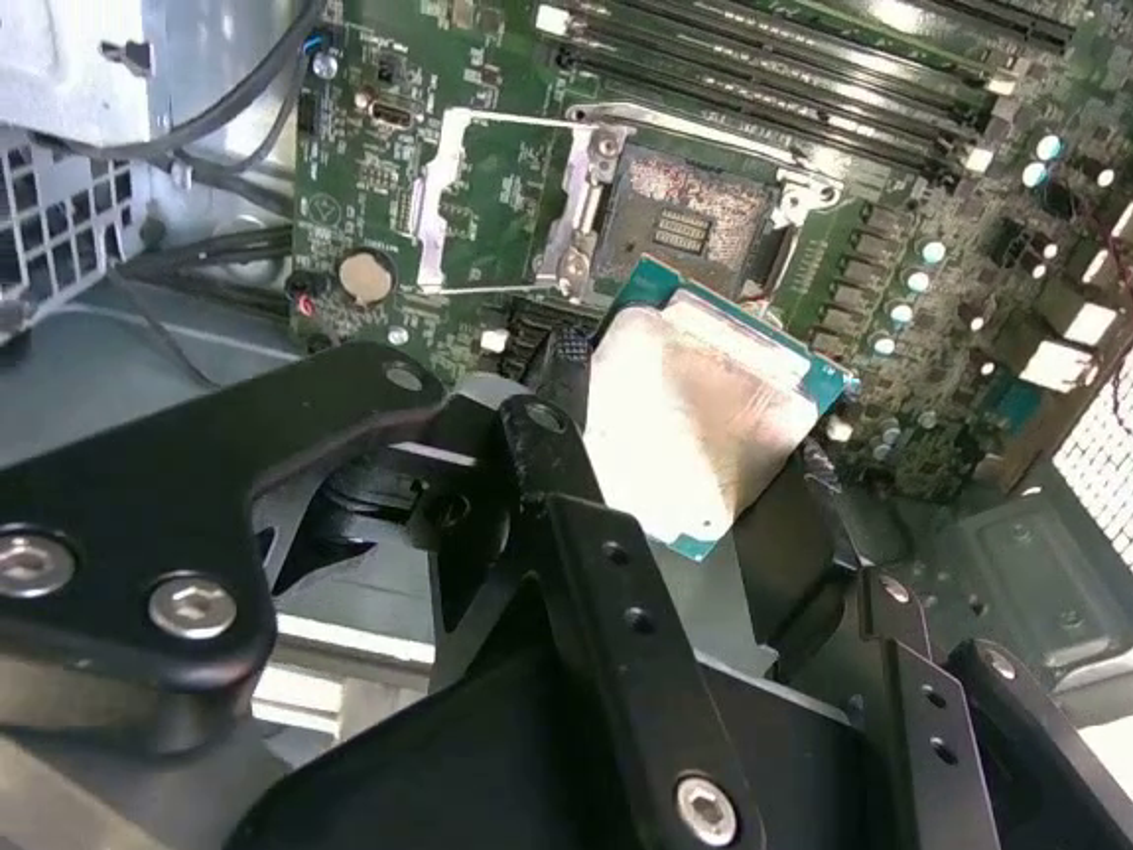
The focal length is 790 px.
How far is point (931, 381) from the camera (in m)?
0.329
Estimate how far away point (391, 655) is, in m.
0.215
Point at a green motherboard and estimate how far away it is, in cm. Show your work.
Location: (881, 172)
Edge pixels: (296, 250), (1072, 250)
Size in the image = 1072 - 296 = 776 px
Actual size: about 29.6 cm
Depth = focal length * actual size / size in the image = 790 * 29.6 / 776 = 30.1 cm
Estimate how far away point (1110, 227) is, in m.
0.276
